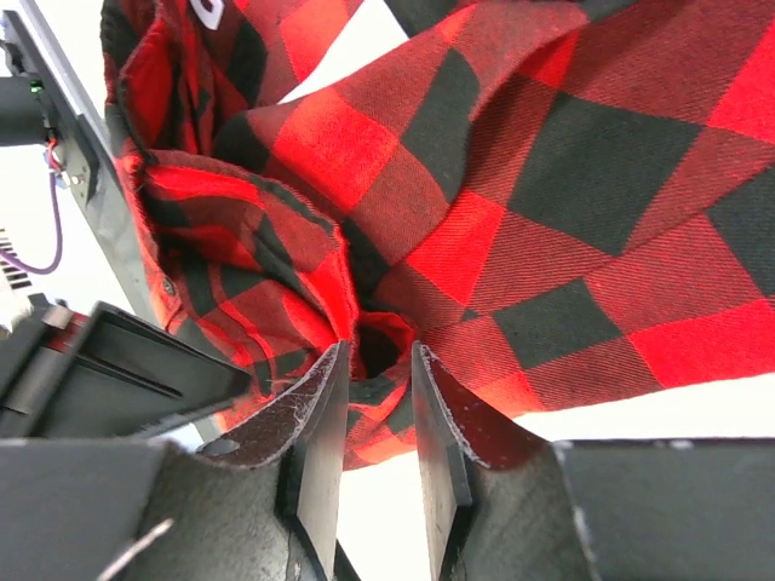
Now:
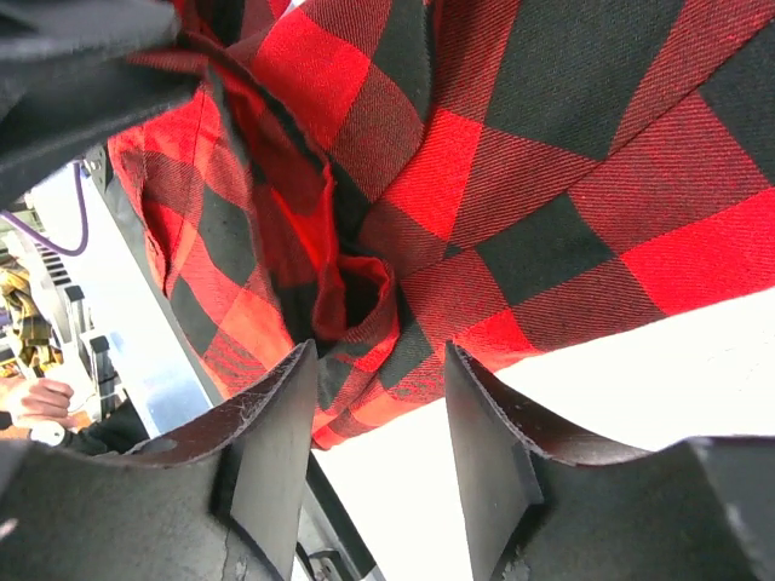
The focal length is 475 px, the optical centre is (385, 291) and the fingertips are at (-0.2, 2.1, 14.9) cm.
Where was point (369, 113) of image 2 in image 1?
[394, 186]
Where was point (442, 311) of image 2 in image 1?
[456, 368]
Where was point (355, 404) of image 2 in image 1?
[360, 447]
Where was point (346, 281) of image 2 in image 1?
[362, 334]
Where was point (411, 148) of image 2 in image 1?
[434, 221]
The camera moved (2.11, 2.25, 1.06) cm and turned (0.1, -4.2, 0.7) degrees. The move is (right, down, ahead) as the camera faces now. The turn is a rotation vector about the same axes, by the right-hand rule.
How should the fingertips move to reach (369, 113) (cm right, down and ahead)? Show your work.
Match in image 1: (394, 186)
Lens distortion: small
With the camera's turn undone = (394, 186) rotated by (-0.1, 4.2, -0.7) degrees = (428, 186)
Shift in y = 186 − 113 = 73 px
Pixels from centre = 186 − 291 = -105 px
Depth = (focal length × move down − pixels from centre × move ahead) / shift = (475 × 2.25 − (-105) × 1.06) / 73 = (1068.75 − (-111.3)) / 73 = 1180.05 / 73 = 16.2 cm
Right of the camera = (x − centre x) × depth / focal length = (369 − 385) × 16.2 / 475 = -0.5 cm
Down from the camera = (y − centre y) × depth / focal length = (113 − 291) × 16.2 / 475 = -6.1 cm
Offset = (right, down, depth) − fingertips = (-0.5, -6.1, 16.2) − (-0.2, 2.1, 14.9) = (-0.3, -8.2, 1.3) cm
Between the fingers? no
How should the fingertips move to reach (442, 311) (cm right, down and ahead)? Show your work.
Match in image 1: (456, 368)
Lens distortion: small
With the camera's turn undone = (456, 368) rotated by (-0.1, 4.2, -0.7) degrees = (493, 369)
Shift in y = 369 − 311 = 58 px
Pixels from centre = 369 − 291 = 78 px
Depth = (focal length × move down − pixels from centre × move ahead) / shift = (475 × 2.25 − 78 × 1.06) / 58 = (1068.75 − 82.68) / 58 = 986.07 / 58 = 17.0 cm
Right of the camera = (x − centre x) × depth / focal length = (442 − 385) × 17.0 / 475 = 2.0 cm
Down from the camera = (y − centre y) × depth / focal length = (311 − 291) × 17.0 / 475 = 0.7 cm
Offset = (right, down, depth) − fingertips = (2.0, 0.7, 17.0) − (-0.2, 2.1, 14.9) = (2.2, -1.4, 2.1) cm
Between the fingers? no
